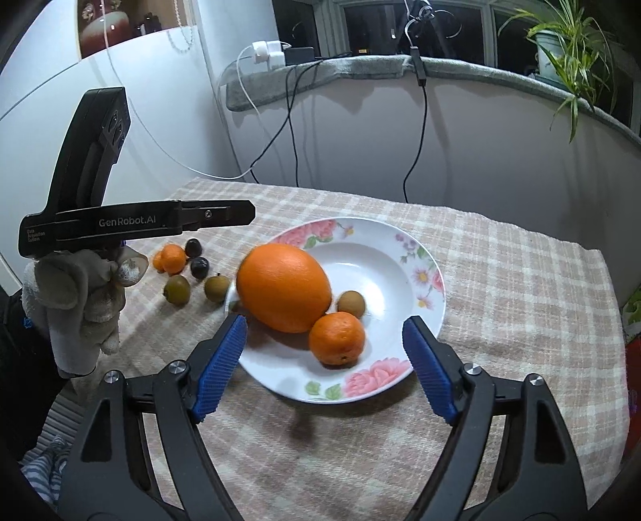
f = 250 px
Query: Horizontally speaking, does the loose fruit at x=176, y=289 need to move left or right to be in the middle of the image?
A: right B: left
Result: A
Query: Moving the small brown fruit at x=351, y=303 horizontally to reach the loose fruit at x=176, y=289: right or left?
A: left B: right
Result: A
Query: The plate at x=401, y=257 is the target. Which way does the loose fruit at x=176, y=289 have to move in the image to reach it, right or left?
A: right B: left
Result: A
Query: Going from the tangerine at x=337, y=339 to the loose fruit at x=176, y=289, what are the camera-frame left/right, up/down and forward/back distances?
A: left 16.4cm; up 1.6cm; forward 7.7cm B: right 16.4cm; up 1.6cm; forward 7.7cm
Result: A
